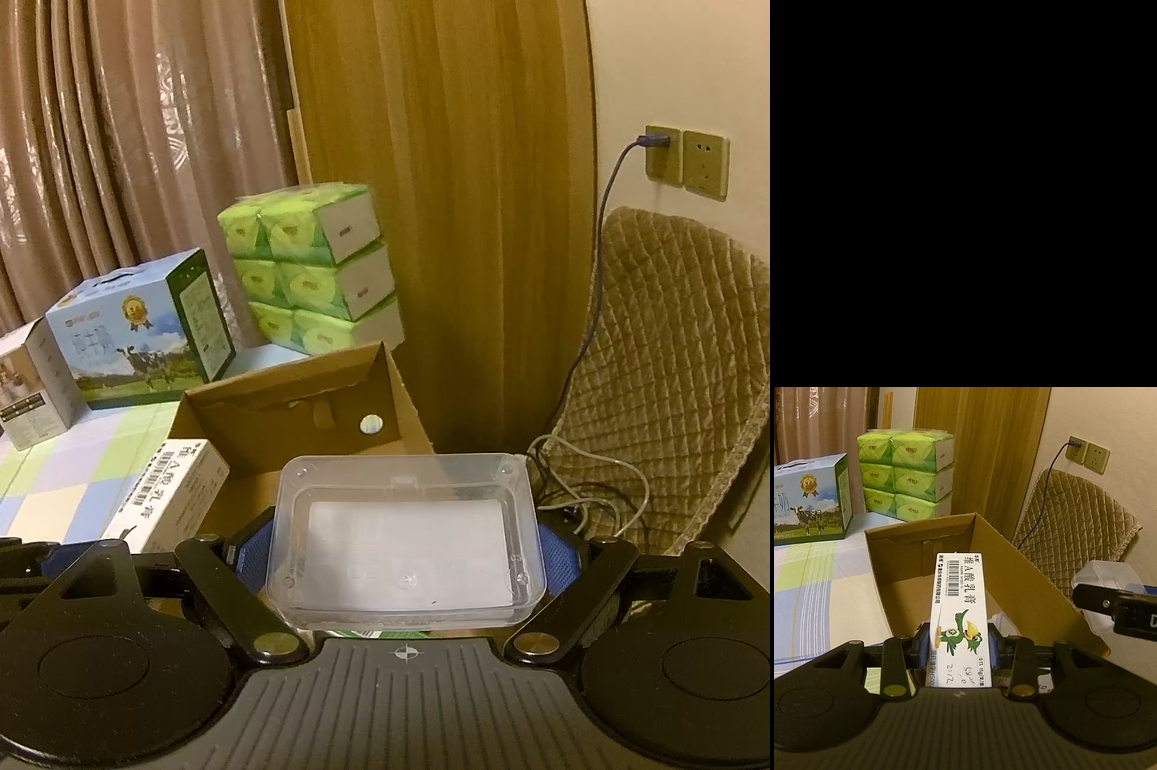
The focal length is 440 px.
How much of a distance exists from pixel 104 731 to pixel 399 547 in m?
0.091

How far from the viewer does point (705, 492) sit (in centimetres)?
46.1

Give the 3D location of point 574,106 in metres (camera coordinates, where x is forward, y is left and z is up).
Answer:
(0.610, -0.320, 0.492)

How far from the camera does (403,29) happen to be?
51.2 cm

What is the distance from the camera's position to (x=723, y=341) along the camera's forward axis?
1.399 feet

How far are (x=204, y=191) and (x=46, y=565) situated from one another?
140.6 cm

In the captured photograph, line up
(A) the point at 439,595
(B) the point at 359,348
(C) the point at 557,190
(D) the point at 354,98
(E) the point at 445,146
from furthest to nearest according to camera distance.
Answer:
1. (C) the point at 557,190
2. (E) the point at 445,146
3. (D) the point at 354,98
4. (B) the point at 359,348
5. (A) the point at 439,595

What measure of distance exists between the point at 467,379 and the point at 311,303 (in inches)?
15.03

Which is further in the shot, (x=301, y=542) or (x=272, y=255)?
(x=272, y=255)

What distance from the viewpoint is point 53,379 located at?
24.26 inches

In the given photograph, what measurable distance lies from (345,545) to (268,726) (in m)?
0.077

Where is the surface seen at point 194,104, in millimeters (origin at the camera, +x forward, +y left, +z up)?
(1132, 625, 912)

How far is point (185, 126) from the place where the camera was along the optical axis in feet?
3.751

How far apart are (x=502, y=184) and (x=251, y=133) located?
3.216ft

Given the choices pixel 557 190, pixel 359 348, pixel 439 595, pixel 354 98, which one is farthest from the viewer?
pixel 557 190

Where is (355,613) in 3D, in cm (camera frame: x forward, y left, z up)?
(10.1, 0.8, -5.7)

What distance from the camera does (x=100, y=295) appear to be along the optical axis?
55.5cm

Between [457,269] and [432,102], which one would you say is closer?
[432,102]

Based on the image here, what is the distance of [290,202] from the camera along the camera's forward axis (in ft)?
1.740

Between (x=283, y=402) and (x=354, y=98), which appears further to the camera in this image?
(x=354, y=98)

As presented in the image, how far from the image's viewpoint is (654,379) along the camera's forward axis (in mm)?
575

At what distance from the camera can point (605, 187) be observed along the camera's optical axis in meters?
0.676

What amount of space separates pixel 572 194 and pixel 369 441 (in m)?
0.585
